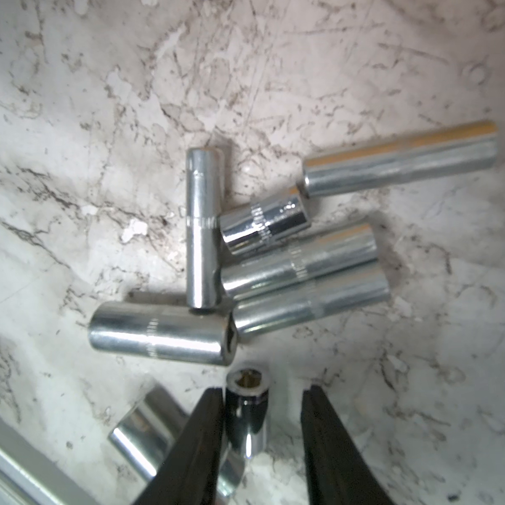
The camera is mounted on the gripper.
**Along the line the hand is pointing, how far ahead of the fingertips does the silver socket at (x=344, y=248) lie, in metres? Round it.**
~0.01 metres.

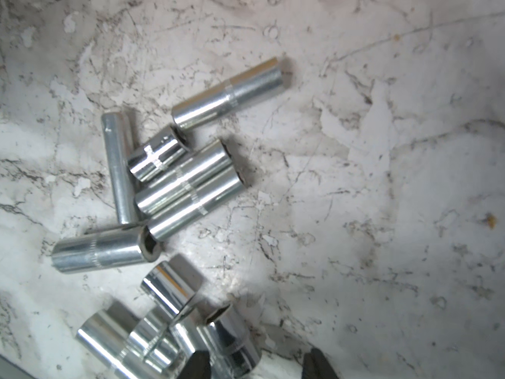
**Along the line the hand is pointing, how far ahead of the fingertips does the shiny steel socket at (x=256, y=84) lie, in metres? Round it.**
~0.05 metres.

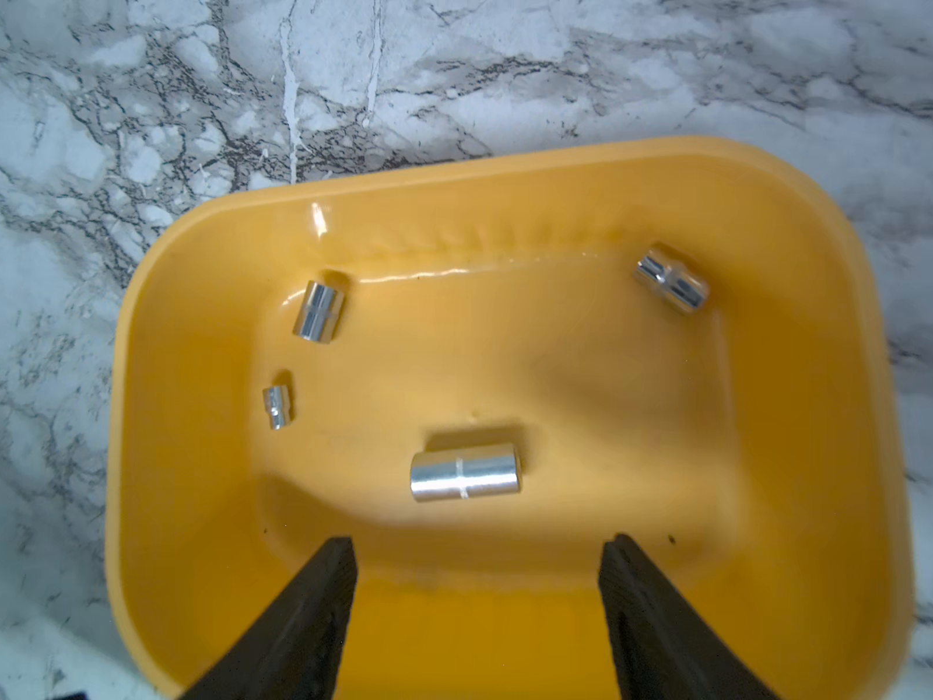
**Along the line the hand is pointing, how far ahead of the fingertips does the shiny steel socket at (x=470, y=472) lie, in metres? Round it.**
~0.06 metres.

